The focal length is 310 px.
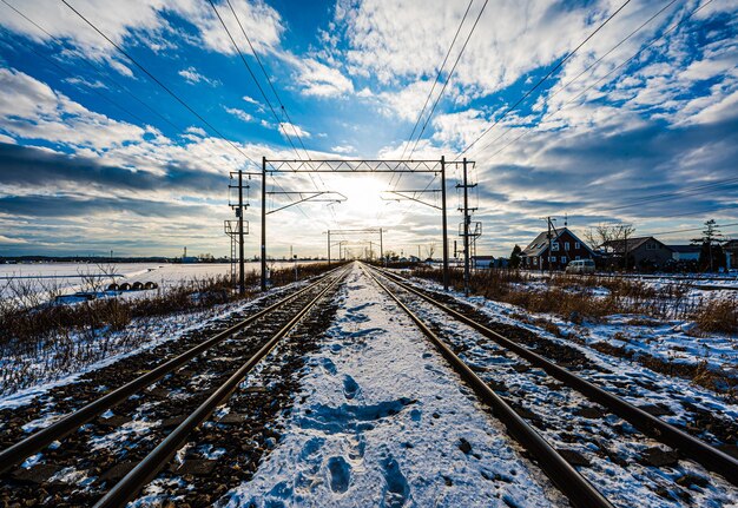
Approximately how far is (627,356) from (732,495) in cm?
473

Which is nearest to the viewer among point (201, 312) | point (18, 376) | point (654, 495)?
point (654, 495)

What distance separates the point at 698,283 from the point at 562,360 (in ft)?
87.3

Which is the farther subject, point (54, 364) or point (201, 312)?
point (201, 312)

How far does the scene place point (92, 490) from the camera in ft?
8.94

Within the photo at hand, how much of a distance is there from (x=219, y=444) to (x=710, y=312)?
12.4 meters

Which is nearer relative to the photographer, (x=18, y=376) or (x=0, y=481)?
(x=0, y=481)

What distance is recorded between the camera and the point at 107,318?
1025 centimetres

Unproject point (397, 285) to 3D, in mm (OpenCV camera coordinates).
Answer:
(2060, 2270, 22375)

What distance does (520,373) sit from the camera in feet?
17.9

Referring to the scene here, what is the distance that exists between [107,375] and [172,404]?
7.48ft

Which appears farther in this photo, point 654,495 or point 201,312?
point 201,312

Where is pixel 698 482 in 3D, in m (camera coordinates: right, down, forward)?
(2.88, 2.00, 2.74)

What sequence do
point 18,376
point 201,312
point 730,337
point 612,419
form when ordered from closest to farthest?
point 612,419, point 18,376, point 730,337, point 201,312

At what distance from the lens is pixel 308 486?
2.74 m

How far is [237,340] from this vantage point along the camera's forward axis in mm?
7906

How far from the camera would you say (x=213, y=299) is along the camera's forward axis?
15641 mm

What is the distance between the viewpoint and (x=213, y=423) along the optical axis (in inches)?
151

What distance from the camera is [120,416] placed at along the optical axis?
4.09 meters

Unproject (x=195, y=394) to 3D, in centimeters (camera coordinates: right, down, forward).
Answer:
(-264, 213, 475)

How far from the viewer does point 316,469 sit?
2973 mm

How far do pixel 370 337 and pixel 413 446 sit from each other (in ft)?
15.2

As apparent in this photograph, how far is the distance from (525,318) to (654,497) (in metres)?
8.58
